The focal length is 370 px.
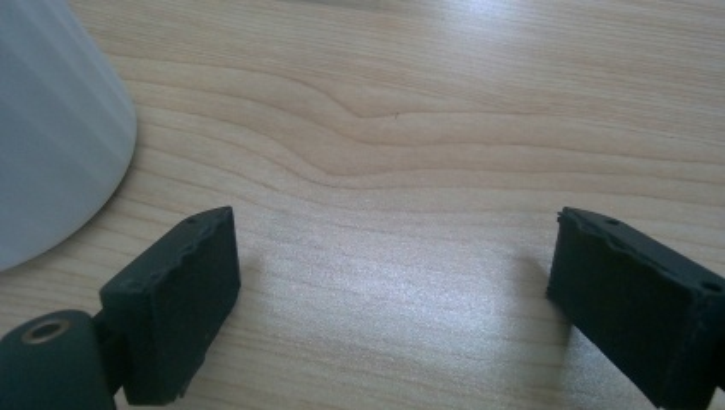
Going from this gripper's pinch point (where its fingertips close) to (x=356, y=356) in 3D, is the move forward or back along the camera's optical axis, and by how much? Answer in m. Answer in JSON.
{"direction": "back", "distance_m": 0.019}

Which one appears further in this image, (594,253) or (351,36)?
(351,36)

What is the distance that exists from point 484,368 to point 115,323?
0.263 ft

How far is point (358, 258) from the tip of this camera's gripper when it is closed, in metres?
0.015

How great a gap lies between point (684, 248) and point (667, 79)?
7.0cm

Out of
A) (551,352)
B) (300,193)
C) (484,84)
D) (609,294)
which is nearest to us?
(609,294)

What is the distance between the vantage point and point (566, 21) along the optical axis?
152 millimetres

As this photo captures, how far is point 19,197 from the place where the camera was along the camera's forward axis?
86 mm

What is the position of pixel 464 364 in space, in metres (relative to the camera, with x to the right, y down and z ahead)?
(0.025, 0.040, 0.092)

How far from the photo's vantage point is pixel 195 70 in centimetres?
13.9

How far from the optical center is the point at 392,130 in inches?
4.96

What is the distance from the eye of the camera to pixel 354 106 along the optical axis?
0.131m

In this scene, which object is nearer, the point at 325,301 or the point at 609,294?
the point at 609,294

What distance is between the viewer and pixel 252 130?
0.126 m

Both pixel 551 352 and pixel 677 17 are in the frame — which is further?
pixel 677 17

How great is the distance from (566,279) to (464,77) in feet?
0.277

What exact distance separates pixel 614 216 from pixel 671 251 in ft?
0.163

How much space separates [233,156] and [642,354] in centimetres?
11.5

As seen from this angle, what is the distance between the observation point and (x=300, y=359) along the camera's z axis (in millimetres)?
93

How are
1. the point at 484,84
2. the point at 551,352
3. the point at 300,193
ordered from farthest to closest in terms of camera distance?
the point at 484,84, the point at 300,193, the point at 551,352

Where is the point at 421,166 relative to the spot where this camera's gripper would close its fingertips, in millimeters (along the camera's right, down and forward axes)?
(10, -19, 7)

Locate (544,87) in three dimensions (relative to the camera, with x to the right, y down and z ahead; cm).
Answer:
(6.7, -4.3, 13.5)

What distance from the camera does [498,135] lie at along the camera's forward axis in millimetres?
125

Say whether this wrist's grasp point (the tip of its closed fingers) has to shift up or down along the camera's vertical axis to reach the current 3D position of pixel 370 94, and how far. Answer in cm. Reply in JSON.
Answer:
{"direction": "up", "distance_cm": 4.6}

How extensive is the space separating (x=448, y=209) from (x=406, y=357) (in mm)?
44

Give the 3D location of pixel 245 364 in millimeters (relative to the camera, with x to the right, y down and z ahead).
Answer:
(-29, 40, 92)

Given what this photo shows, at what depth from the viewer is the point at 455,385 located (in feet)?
0.296
